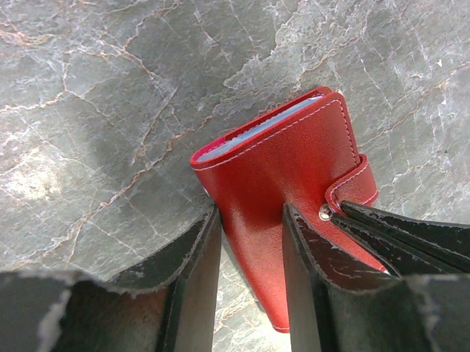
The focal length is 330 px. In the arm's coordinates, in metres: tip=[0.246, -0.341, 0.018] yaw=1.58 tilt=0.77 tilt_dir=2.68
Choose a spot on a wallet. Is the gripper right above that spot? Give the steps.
Wallet: pixel (286, 159)
Where the gripper would land: (251, 212)
Error right in the image ≈ 0.013 m
Error up in the image ≈ 0.025 m
Image right, in the arm's axes = (cos(yaw), sin(yaw)) = (cos(1.58), sin(1.58)) = (-0.009, 1.000)
Image up, in the arm's axes = (-sin(yaw), cos(yaw)) = (-1.000, -0.009)
Move = error right · image right + error up · image up = 0.013 · (-0.009, 1.000) + 0.025 · (-1.000, -0.009) = (-0.025, 0.013) m
New position = tip + move = (0.246, -0.341) + (-0.025, 0.013) = (0.221, -0.328) m
Distance to move = √((-0.025)² + 0.013²) = 0.028 m
Lined up (within 0.02 m)? 0.028 ≥ 0.02, so no
